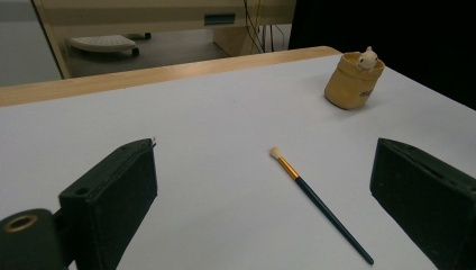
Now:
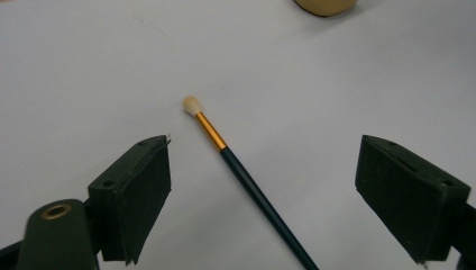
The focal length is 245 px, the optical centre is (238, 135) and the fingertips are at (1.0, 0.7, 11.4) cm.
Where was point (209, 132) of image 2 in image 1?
[288, 168]
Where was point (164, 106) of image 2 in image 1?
[255, 152]
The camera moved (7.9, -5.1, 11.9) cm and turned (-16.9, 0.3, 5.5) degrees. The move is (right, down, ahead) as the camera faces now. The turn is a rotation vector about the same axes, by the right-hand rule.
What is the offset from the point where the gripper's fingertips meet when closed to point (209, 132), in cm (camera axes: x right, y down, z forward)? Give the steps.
In image 1: (288, 168)
Lens distortion: small
Without the rotation = (288, 168) rotated by (16.9, -0.3, -5.5) degrees = (286, 90)
Disparity in x = 286 - 209 = 77 px
Pixels from centre = 286 - 238 = 48 px
Depth = (focal length · move right - pixels from centre · move ahead) / disparity = (245 · 7.9 - 48 · 11.9) / 77 = (1935.5 - 571.2) / 77 = 1364.3 / 77 = 17.7 cm
Right of the camera = (x - centre x) · depth / focal length = (209 - 238) · 17.7 / 245 = -2.1 cm
Down from the camera = (y - centre y) · depth / focal length = (132 - 135) · 17.7 / 245 = -0.2 cm
Offset = (right, down, depth) - fingertips = (-2.1, -0.2, 17.7) - (1.0, 0.7, 11.4) = (-3.1, -0.9, 6.3) cm
Between the fingers? no
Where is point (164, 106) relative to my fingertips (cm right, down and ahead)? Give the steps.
In image 1: (255, 152)
Lens distortion: small
Without the rotation = (255, 152) rotated by (16.9, -0.3, -5.5) degrees = (252, 77)
Disparity in x = 252 - 164 = 88 px
Pixels from centre = 252 - 238 = 14 px
Depth = (focal length · move right - pixels from centre · move ahead) / disparity = (245 · 7.9 - 14 · 11.9) / 88 = (1935.5 - 166.6) / 88 = 1768.9 / 88 = 20.1 cm
Right of the camera = (x - centre x) · depth / focal length = (164 - 238) · 20.1 / 245 = -6.1 cm
Down from the camera = (y - centre y) · depth / focal length = (106 - 135) · 20.1 / 245 = -2.4 cm
Offset = (right, down, depth) - fingertips = (-6.1, -2.4, 20.1) - (1.0, 0.7, 11.4) = (-7.1, -3.1, 8.7) cm
Between the fingers? no
